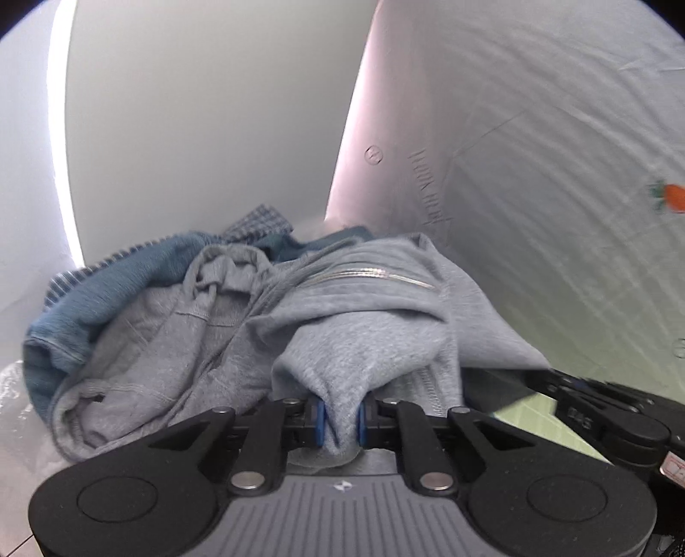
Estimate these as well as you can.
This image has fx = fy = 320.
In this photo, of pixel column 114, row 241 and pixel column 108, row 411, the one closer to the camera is pixel column 108, row 411.
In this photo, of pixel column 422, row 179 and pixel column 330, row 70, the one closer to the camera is pixel column 330, row 70.
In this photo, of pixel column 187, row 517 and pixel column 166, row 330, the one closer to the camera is pixel column 187, row 517.
